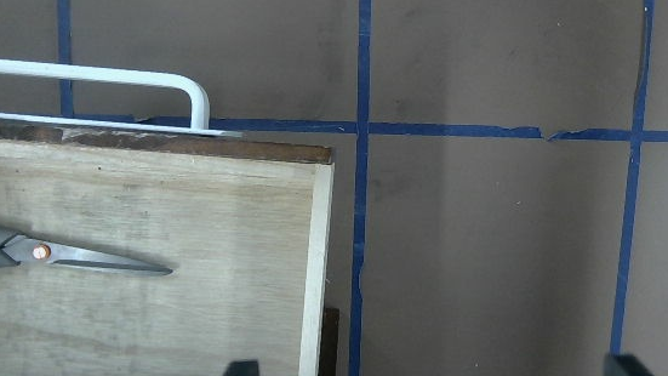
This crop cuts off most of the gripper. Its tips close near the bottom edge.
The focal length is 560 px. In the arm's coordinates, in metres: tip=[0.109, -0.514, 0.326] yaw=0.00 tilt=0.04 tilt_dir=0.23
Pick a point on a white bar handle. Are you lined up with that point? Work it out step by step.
White bar handle: at (4, 66)
Spot straight below the gripper: (387, 198)
Offset right in the image: about -0.219 m
Offset up in the image: about 0.104 m
Image right, in the arm's axes = (cos(yaw), sin(yaw)) = (cos(0.00), sin(0.00)) = (1.000, 0.000)
Image up, in the arm's axes = (-sin(yaw), cos(yaw)) = (0.000, 1.000)
Move = offset right * image right + offset up * image up = -0.219 * (1.000, 0.000) + 0.104 * (0.000, 1.000) = (-0.219, 0.104) m
Target = tip + move = (0.109, -0.514) + (-0.219, 0.104) = (-0.110, -0.410) m
Distance to move = sqrt((-0.219)^2 + 0.104^2) = 0.242 m
Lined up (within 0.02 m)? 0.242 >= 0.02, so no
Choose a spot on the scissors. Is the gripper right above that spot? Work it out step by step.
Scissors: at (17, 248)
Spot straight below the gripper: (387, 198)
Offset right in the image: about -0.233 m
Offset up in the image: about -0.005 m
Image right, in the arm's axes = (cos(yaw), sin(yaw)) = (cos(0.00), sin(0.00)) = (1.000, 0.000)
Image up, in the arm's axes = (-sin(yaw), cos(yaw)) = (0.000, 1.000)
Move = offset right * image right + offset up * image up = -0.233 * (1.000, 0.000) + (-0.005) * (0.000, 1.000) = (-0.233, -0.005) m
Target = tip + move = (0.109, -0.514) + (-0.233, -0.005) = (-0.124, -0.519) m
Distance to move = sqrt((-0.233)^2 + (-0.005)^2) = 0.233 m
Lined up (within 0.02 m)? 0.233 >= 0.02, so no
